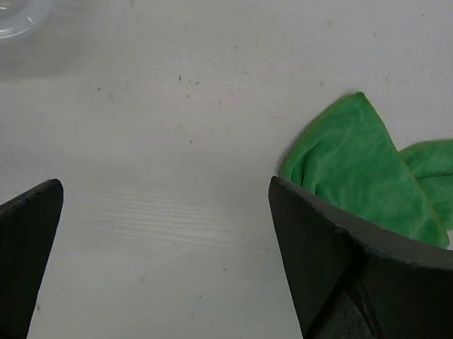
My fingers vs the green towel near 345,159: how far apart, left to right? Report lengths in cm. It's 18.3 centimeters to the right.
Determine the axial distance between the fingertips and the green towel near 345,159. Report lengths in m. 0.146 meters from the fingertips.
